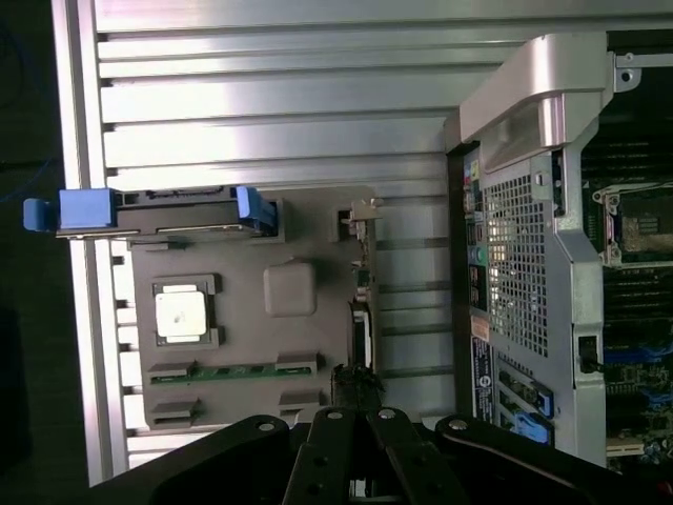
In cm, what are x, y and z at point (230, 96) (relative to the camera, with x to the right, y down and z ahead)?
(-9.5, -14.6, 37.3)

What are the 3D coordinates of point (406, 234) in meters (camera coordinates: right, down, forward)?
(0.065, -0.021, 0.380)

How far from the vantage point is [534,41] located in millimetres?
215

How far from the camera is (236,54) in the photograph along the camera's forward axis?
37.2cm

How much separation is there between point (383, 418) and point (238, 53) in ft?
1.186

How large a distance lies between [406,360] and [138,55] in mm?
371

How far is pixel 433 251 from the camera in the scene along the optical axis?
0.382 m

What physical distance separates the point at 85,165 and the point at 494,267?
0.364 meters

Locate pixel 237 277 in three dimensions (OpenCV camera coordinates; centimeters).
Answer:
(-8.8, 1.8, 37.1)

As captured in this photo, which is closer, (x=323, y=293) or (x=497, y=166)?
(x=497, y=166)

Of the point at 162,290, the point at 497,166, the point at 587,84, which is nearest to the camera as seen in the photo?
the point at 587,84

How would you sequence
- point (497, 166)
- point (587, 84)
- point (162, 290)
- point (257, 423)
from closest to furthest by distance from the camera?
point (257, 423), point (587, 84), point (497, 166), point (162, 290)

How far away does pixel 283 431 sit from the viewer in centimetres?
9.9

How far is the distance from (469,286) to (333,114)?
0.196m

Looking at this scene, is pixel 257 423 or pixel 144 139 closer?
pixel 257 423

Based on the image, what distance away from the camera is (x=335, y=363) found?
1.241 ft

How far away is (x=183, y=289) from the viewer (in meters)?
0.357

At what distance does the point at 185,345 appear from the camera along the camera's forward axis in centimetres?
36.0

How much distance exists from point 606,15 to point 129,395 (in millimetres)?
563

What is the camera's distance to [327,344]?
0.378 meters

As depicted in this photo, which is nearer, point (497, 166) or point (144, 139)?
point (497, 166)

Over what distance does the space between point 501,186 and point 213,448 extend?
264mm

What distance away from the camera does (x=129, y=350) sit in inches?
14.99
